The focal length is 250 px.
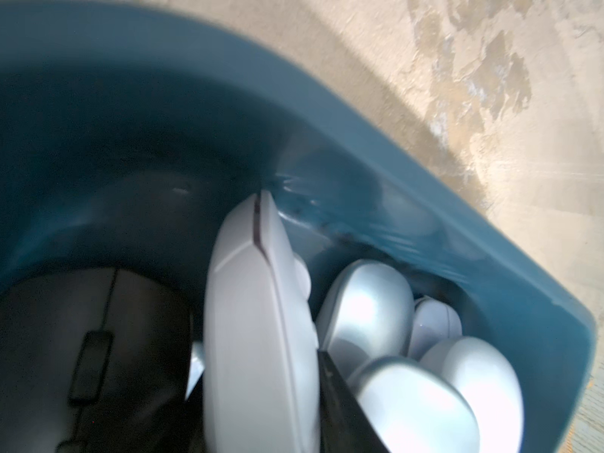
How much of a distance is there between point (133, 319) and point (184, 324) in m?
0.015

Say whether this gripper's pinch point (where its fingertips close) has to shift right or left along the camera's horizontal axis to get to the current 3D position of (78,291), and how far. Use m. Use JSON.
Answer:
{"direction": "left", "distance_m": 0.050}

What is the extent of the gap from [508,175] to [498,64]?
6.9cm

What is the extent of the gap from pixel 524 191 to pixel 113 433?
266 mm

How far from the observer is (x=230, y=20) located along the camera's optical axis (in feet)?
0.260

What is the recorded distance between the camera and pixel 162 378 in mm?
72

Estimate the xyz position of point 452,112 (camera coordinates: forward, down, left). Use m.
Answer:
(0.145, -0.057, -0.079)

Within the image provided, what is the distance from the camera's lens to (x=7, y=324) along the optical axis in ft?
0.182

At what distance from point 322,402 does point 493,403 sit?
9.0cm

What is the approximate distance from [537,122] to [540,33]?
0.168 feet

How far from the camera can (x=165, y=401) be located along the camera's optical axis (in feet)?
0.237

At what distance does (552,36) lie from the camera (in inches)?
6.97

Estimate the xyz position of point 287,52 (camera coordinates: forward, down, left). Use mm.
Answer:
(92, -60, 6)

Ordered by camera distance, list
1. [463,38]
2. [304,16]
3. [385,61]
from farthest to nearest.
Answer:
[463,38] > [385,61] > [304,16]

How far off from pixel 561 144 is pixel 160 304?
29.1 centimetres

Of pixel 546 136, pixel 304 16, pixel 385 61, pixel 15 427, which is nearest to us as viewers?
pixel 15 427

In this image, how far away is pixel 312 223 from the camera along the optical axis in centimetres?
11.4

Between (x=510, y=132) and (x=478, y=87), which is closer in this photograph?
(x=478, y=87)

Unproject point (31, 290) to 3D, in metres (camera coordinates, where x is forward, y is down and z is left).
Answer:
(0.059, 0.016, 0.071)

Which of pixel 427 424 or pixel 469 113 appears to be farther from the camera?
pixel 469 113

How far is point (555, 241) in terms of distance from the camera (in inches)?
10.16

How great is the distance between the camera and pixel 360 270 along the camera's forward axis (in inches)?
4.65

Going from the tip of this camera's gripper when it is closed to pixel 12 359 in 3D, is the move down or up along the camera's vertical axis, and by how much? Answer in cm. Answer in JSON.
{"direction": "up", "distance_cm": 1.7}

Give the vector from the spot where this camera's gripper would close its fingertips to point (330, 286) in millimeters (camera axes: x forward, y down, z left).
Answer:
(29, -21, -24)

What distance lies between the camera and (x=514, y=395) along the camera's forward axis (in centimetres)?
12.6

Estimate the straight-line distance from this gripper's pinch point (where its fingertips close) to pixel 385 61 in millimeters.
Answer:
127

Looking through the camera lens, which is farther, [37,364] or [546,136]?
[546,136]
